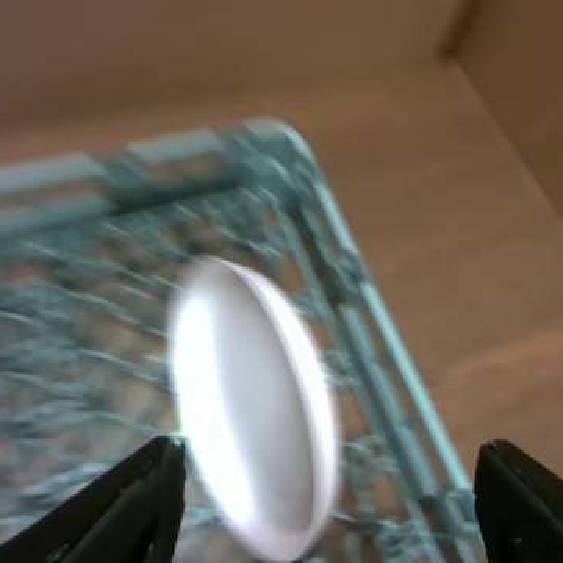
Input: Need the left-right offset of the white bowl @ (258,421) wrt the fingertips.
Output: 1.8 in left
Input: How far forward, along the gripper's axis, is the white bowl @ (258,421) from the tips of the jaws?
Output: around 7.5 in
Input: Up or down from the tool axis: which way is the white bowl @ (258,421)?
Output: down
